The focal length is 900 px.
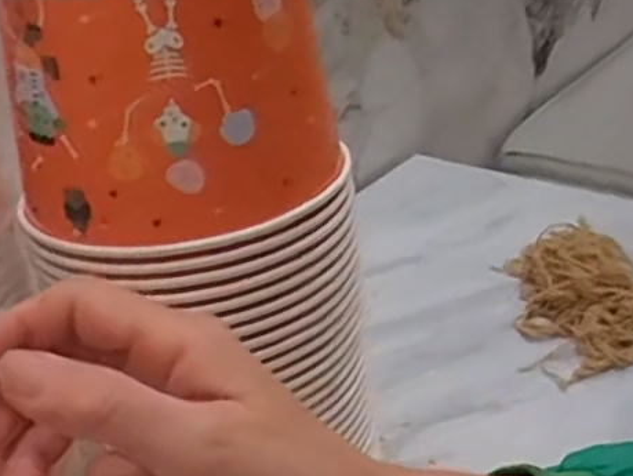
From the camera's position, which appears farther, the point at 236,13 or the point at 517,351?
the point at 517,351

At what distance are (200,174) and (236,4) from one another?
0.234 ft

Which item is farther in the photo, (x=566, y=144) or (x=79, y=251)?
(x=566, y=144)

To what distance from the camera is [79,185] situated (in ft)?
1.29

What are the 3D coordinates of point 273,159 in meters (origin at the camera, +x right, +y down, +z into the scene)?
(-0.019, -0.035, 0.402)

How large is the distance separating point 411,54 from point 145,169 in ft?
2.10

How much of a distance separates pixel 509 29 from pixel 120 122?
82.9 centimetres

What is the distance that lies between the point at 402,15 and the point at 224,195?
0.61 metres

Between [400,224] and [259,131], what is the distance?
0.44 meters

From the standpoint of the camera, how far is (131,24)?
363 millimetres

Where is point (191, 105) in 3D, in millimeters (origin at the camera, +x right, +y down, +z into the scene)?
(-52, -54, 377)

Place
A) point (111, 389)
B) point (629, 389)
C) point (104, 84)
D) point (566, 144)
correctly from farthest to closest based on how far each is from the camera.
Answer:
point (566, 144), point (629, 389), point (104, 84), point (111, 389)

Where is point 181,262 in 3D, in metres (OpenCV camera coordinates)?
(-0.059, 0.011, 0.399)

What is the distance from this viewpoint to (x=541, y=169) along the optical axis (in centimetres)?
108.0

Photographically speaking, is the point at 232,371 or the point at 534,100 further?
the point at 534,100

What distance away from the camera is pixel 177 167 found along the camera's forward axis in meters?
0.38

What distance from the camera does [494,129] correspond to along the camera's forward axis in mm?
1147

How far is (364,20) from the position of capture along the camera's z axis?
0.90m

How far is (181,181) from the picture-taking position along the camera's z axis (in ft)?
1.26

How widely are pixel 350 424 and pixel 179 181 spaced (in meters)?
0.18

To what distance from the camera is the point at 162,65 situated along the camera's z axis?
36.9 cm

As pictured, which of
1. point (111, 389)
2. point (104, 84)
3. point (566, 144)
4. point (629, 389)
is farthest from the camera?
point (566, 144)

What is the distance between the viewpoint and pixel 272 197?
40.5 centimetres
